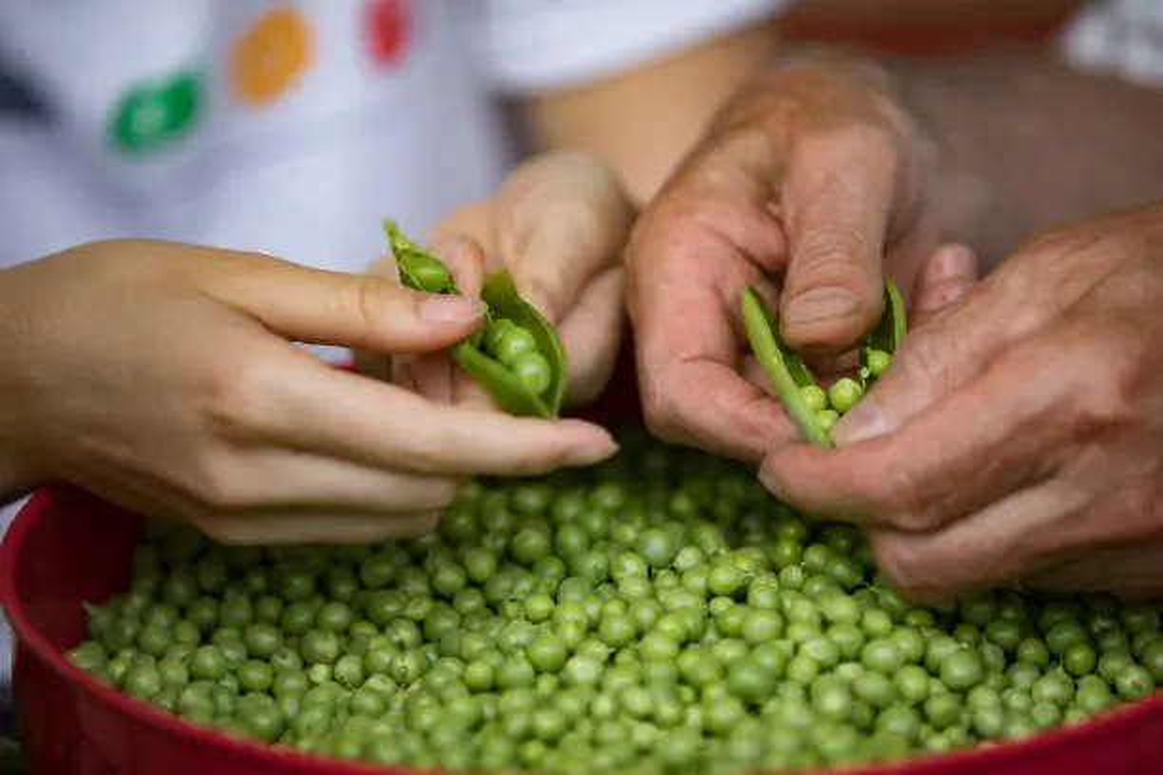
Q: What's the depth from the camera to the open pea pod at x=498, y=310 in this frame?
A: 58.4cm
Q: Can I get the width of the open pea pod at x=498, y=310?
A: 2.1cm
